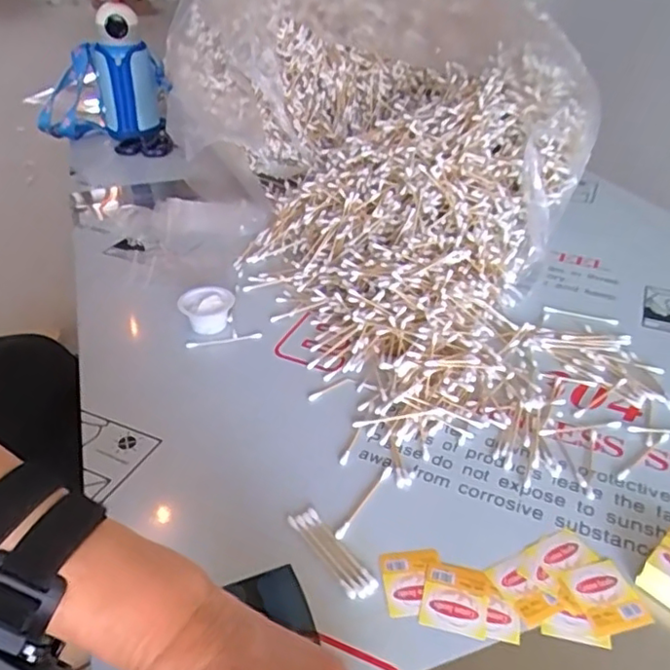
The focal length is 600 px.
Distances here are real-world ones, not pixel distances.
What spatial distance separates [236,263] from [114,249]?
0.154 m

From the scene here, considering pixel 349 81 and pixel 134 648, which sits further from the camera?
pixel 349 81

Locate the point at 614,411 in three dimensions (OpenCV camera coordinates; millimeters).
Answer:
(238, 65, 513)

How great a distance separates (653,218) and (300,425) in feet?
2.066

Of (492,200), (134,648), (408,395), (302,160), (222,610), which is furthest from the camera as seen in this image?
(302,160)

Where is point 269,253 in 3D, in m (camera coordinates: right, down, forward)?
(-0.079, -0.098, 0.726)

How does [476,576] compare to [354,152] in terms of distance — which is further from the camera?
[354,152]

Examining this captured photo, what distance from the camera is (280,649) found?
0.277 meters

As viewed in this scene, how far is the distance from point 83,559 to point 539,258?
0.540 meters

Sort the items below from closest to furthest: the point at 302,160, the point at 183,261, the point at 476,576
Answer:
the point at 476,576 → the point at 183,261 → the point at 302,160

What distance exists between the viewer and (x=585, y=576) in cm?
38.3

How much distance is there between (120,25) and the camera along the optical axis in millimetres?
991

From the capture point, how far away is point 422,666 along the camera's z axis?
0.341m

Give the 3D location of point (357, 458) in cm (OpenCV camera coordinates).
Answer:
(1.8, 9.6, 46.9)

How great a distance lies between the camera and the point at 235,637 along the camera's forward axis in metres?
0.273

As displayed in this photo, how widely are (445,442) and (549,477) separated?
81 millimetres

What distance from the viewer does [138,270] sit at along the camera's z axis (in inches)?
27.05

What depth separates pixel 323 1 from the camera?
32.23 inches

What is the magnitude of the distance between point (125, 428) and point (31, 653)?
227mm

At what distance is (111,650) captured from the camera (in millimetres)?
259

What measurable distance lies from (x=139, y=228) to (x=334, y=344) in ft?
1.163

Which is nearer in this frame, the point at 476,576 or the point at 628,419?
the point at 476,576

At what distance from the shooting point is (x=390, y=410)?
19.64 inches
